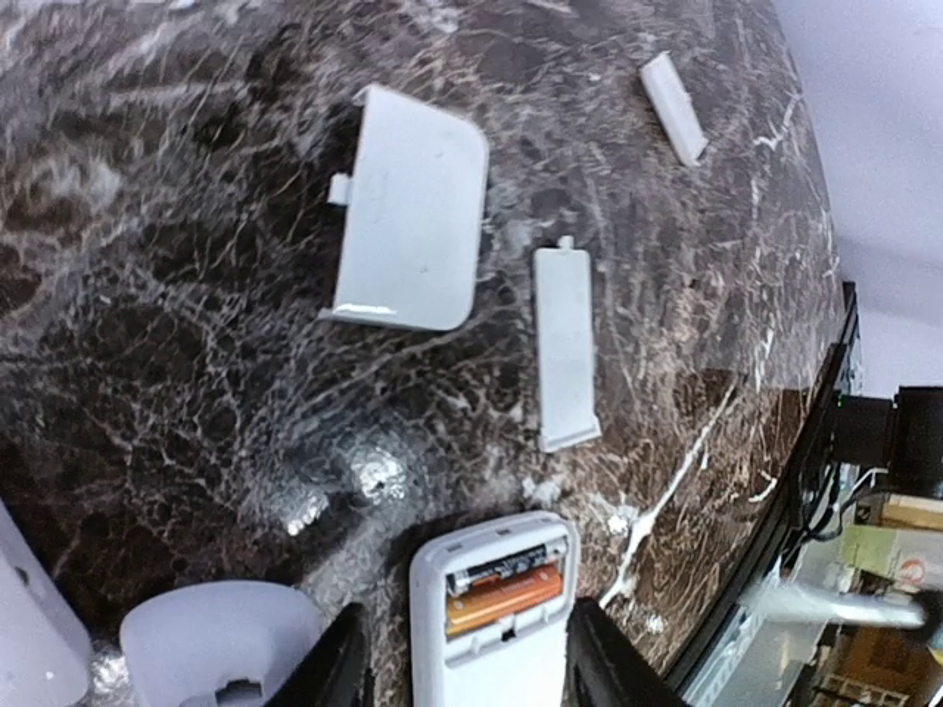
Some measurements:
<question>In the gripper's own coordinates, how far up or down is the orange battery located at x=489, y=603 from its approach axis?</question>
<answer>Down 2.7 centimeters</answer>
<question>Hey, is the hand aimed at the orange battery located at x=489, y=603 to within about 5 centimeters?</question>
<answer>Yep</answer>
